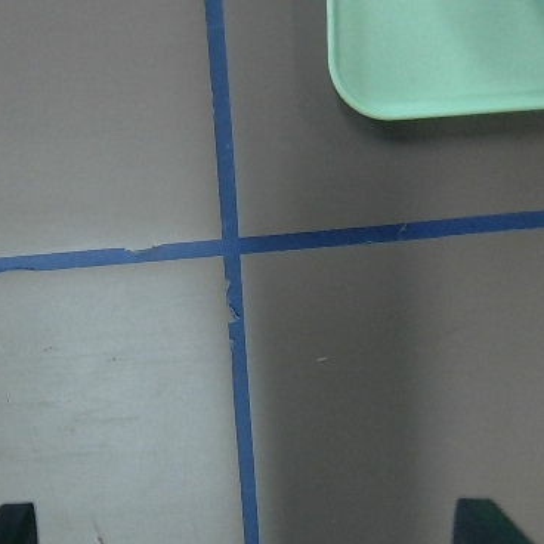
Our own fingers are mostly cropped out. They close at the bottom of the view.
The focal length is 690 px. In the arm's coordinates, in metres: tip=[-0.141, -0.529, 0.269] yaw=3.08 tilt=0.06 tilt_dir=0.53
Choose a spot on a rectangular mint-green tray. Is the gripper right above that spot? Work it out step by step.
Rectangular mint-green tray: pixel (407, 58)
Spot straight below the gripper: (245, 310)
Offset right in the image ~ 0.088 m
Offset up in the image ~ 0.140 m
Image right, in the arm's axes = (cos(yaw), sin(yaw)) = (cos(3.08), sin(3.08)) = (-0.998, 0.062)
Image up, in the arm's axes = (-sin(yaw), cos(yaw)) = (-0.062, -0.998)
Move = offset right * image right + offset up * image up = 0.088 * (-0.998, 0.062) + 0.140 * (-0.062, -0.998) = (-0.097, -0.134) m
Target = tip + move = (-0.141, -0.529) + (-0.097, -0.134) = (-0.238, -0.663) m
Length of the move = sqrt((-0.097)**2 + (-0.134)**2) = 0.165 m
Lined up (within 0.02 m)? 0.165 >= 0.02, so no
